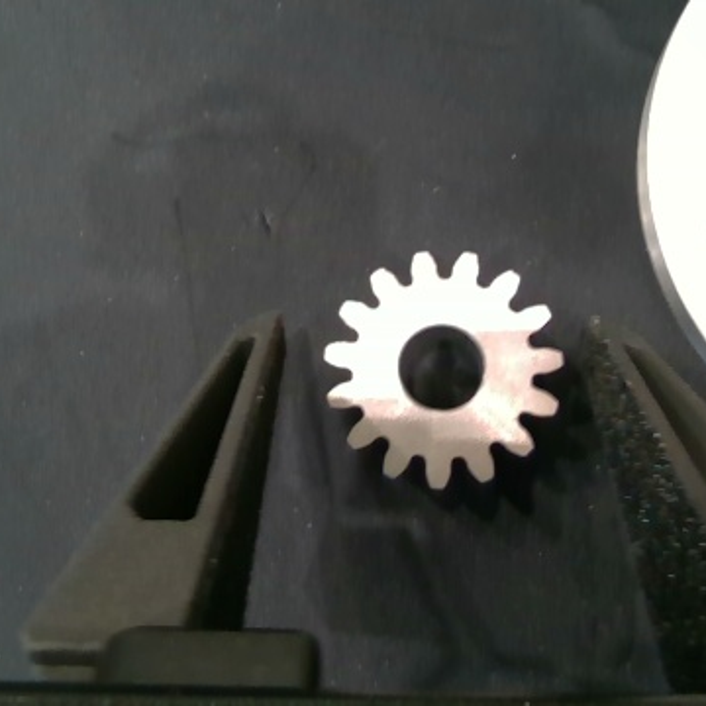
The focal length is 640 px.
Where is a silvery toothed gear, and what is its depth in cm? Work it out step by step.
Position in the image: (461, 306)
Endpoints: (444, 279), (444, 487)
Apparent size = 487 - 279 = 208 px
Actual size ~ 3.8 cm
Depth = focal length * actual size / apparent size = 640 * 3.8 / 208 = 11.7 cm
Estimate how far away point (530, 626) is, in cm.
13.1
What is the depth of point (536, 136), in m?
0.140
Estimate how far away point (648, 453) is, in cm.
9.2
